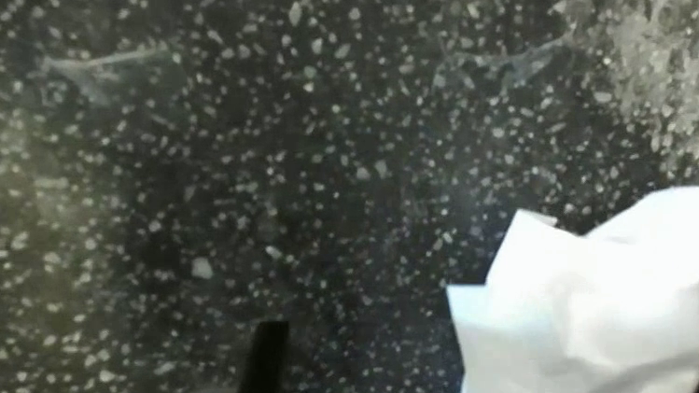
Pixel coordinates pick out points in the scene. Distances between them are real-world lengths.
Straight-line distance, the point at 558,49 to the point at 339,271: 0.070 meters.
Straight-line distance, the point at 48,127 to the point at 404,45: 0.074 meters.
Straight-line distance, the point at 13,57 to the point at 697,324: 0.140 meters.
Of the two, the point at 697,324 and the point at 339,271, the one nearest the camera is the point at 697,324.
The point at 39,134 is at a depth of 0.136 meters.
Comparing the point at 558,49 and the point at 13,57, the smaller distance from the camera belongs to the point at 13,57.
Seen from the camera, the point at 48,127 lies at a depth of 0.136 meters.
